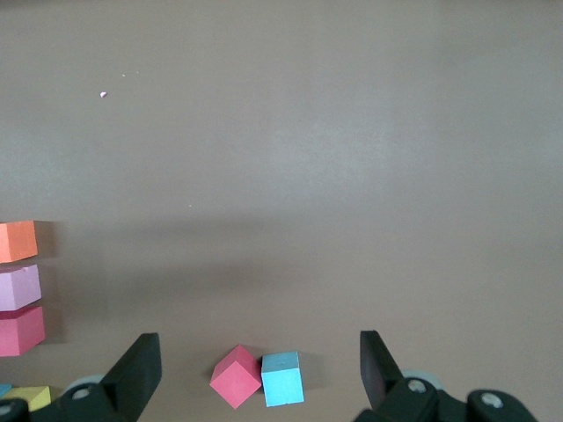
Question: What is the true 3D distance from the surface at (144, 174) to the surface at (332, 223) in cm? Return JSON.
Answer: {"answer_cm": 32.6}

Question: Give me the depth of the surface at (332, 223). Use cm. Return JSON.
Answer: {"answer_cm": 58.1}

Question: How much farther than the surface at (422, 386) is the surface at (421, 83) from the camera in cm? Return JSON.
Answer: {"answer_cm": 46.2}

Question: Along the viewing direction, how far away is the surface at (144, 174) in cm? Return JSON.
Answer: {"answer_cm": 56.7}

Question: What's the distance to the surface at (454, 88) from the camera position in cm? Return JSON.
Answer: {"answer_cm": 56.6}

Question: Depth to the surface at (204, 314), please. Use cm. Return JSON.
Answer: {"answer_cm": 58.9}

